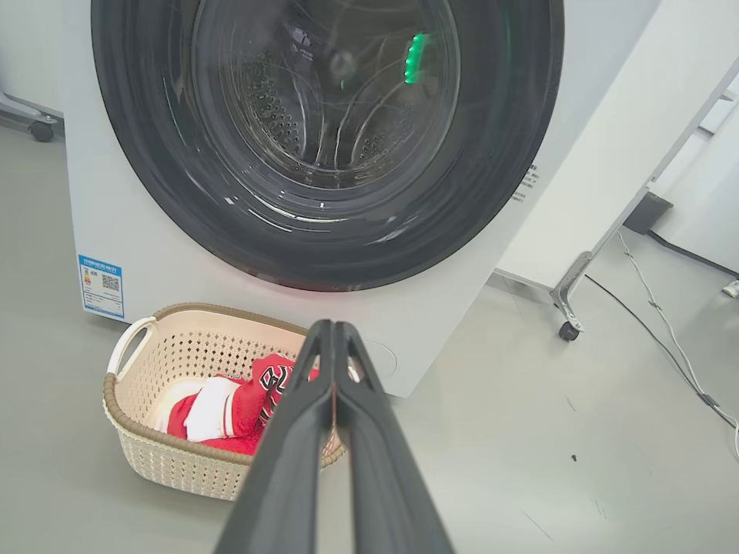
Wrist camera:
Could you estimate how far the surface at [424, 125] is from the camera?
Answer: 419 mm.
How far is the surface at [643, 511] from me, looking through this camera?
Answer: 618 mm.
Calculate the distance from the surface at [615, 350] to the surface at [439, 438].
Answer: 740 mm.
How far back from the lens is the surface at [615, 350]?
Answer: 1068 mm.
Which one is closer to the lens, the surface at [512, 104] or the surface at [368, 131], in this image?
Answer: The surface at [512, 104].
